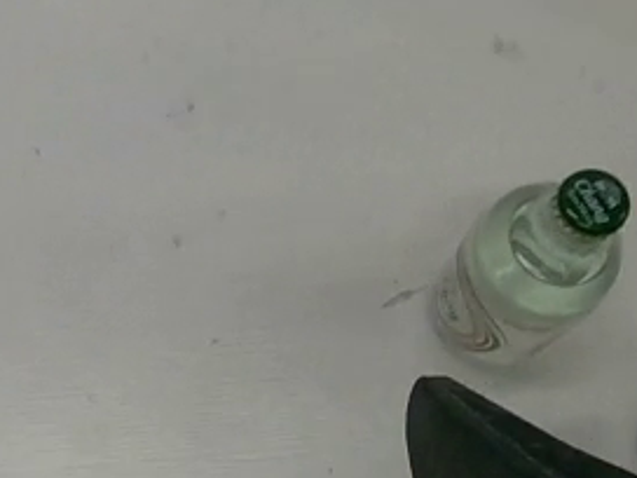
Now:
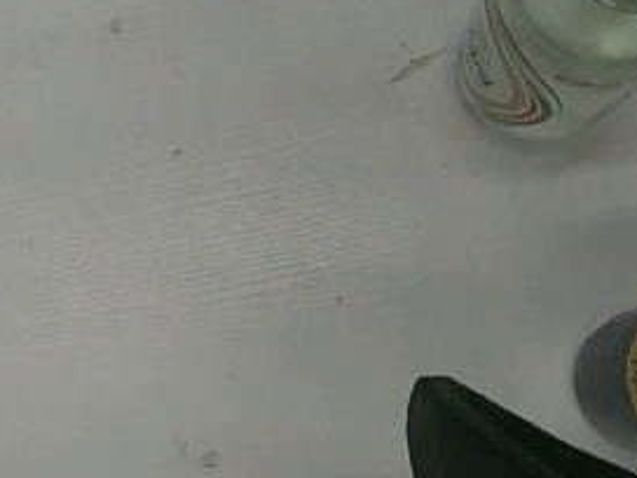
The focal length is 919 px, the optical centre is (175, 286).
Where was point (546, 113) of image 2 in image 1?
[496, 345]
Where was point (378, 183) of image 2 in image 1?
[367, 383]
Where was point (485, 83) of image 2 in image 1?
[453, 317]
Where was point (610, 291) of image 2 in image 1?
out of view
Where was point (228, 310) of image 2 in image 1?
[243, 469]
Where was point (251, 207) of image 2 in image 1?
[269, 390]
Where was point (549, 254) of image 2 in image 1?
hidden
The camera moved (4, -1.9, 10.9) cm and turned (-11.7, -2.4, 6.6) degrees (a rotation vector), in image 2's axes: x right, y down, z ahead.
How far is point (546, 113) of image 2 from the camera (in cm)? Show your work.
Match in image 1: (496, 345)
Lens distortion: small
Corrected for the turn = (496, 345) rotated by (11.7, 2.4, -6.6) degrees = (538, 115)
Shift in x = 538 - 546 = -8 px, too small to triangulate
Estimated depth ≈ 32.2 cm
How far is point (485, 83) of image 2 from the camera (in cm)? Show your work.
Match in image 1: (453, 317)
Lens distortion: small
Corrected for the turn = (453, 317) rotated by (11.7, 2.4, -6.6) degrees = (492, 91)
Shift in y = 91 - 83 = 8 px, too small to triangulate
Estimated depth ≈ 33.5 cm
